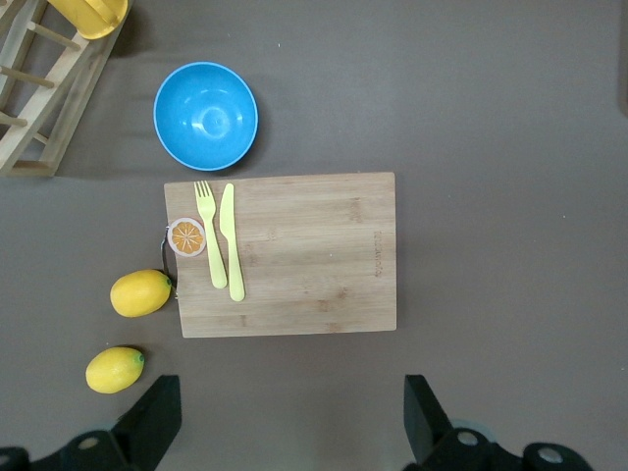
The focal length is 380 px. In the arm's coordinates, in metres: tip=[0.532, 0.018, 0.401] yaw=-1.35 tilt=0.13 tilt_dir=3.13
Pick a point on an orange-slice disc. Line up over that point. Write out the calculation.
Orange-slice disc: at (186, 233)
Where the gripper would land: (318, 223)
Error right in the picture ≈ -0.191 m
Error up in the picture ≈ -0.009 m
Picture right, in the arm's axes = (cos(yaw), sin(yaw)) = (cos(-1.35), sin(-1.35)) = (0.219, -0.976)
Picture up, in the arm's axes = (-sin(yaw), cos(yaw)) = (0.976, 0.219)
Move = error right × picture right + error up × picture up = -0.191 × (0.219, -0.976) + (-0.009) × (0.976, 0.219) = (-0.051, 0.184) m
Goal = tip + move = (0.532, 0.018) + (-0.051, 0.184) = (0.481, 0.202) m
Distance to move = √((-0.051)² + 0.184²) = 0.191 m
Lined up before moving (within 0.02 m)? 0.191 ≥ 0.02, so no
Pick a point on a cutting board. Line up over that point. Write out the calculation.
Cutting board: at (317, 240)
Where the gripper would land: (318, 223)
Error right in the picture ≈ -0.001 m
Error up in the picture ≈ -0.024 m
Picture right, in the arm's axes = (cos(yaw), sin(yaw)) = (cos(-1.35), sin(-1.35)) = (0.219, -0.976)
Picture up, in the arm's axes = (-sin(yaw), cos(yaw)) = (0.976, 0.219)
Move = error right × picture right + error up × picture up = -0.001 × (0.219, -0.976) + (-0.024) × (0.976, 0.219) = (-0.024, -0.004) m
Goal = tip + move = (0.532, 0.018) + (-0.024, -0.004) = (0.508, 0.014) m
Distance to move = √((-0.024)² + (-0.004)²) = 0.024 m
Lined up before moving (within 0.02 m)? 0.024 ≥ 0.02, so no
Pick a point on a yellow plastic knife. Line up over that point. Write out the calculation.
Yellow plastic knife: at (228, 215)
Where the gripper would land: (318, 223)
Error right in the picture ≈ -0.129 m
Error up in the picture ≈ 0.016 m
Picture right, in the arm's axes = (cos(yaw), sin(yaw)) = (cos(-1.35), sin(-1.35)) = (0.219, -0.976)
Picture up, in the arm's axes = (-sin(yaw), cos(yaw)) = (0.976, 0.219)
Move = error right × picture right + error up × picture up = -0.129 × (0.219, -0.976) + 0.016 × (0.976, 0.219) = (-0.013, 0.129) m
Goal = tip + move = (0.532, 0.018) + (-0.013, 0.129) = (0.519, 0.147) m
Distance to move = √((-0.013)² + 0.129²) = 0.130 m
Lined up before moving (within 0.02 m)? 0.130 ≥ 0.02, so no
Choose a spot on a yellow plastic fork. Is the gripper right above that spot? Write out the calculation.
Yellow plastic fork: at (206, 203)
Where the gripper would land: (318, 223)
Error right in the picture ≈ -0.159 m
Error up in the picture ≈ 0.034 m
Picture right, in the arm's axes = (cos(yaw), sin(yaw)) = (cos(-1.35), sin(-1.35)) = (0.219, -0.976)
Picture up, in the arm's axes = (-sin(yaw), cos(yaw)) = (0.976, 0.219)
Move = error right × picture right + error up × picture up = -0.159 × (0.219, -0.976) + 0.034 × (0.976, 0.219) = (-0.002, 0.163) m
Goal = tip + move = (0.532, 0.018) + (-0.002, 0.163) = (0.530, 0.181) m
Distance to move = √((-0.002)² + 0.163²) = 0.163 m
Lined up (within 0.02 m)? 0.163 ≥ 0.02, so no
